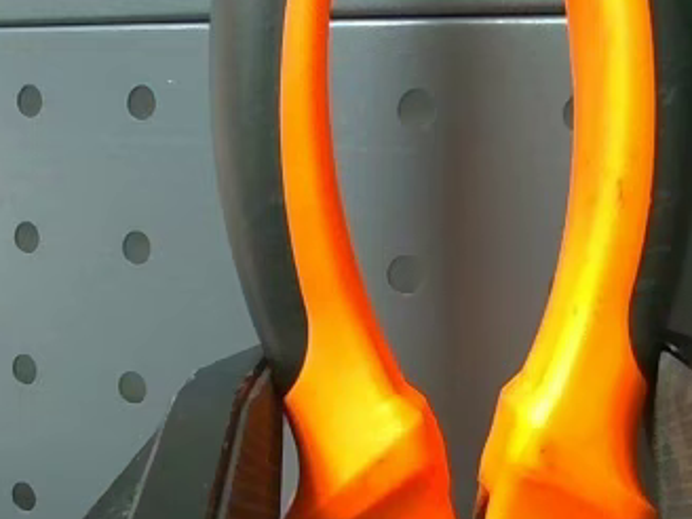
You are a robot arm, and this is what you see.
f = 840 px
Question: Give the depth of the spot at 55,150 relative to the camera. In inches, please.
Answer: 6.0 in

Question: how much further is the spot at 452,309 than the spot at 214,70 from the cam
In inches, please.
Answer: 1.5 in

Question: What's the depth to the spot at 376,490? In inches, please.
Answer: 3.4 in

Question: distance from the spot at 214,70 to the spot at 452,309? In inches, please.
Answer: 2.2 in

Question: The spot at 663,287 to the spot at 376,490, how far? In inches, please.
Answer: 1.5 in

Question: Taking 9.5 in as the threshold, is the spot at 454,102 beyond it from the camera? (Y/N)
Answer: N

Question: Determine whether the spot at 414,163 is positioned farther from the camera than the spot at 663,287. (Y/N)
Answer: Y

